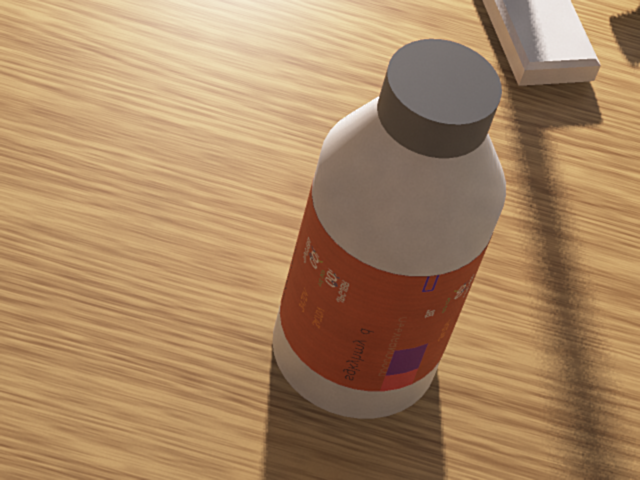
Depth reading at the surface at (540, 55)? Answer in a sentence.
The camera is 594 millimeters from the surface at (540, 55).
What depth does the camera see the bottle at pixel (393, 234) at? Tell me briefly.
Close to 433 millimeters.
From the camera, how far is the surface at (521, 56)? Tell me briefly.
594 millimeters, roughly.
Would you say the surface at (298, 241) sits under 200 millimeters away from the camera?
no
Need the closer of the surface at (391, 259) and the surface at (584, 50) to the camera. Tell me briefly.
Closer: the surface at (391, 259)
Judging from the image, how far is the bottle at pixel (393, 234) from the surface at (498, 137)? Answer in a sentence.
I get 159 millimeters.
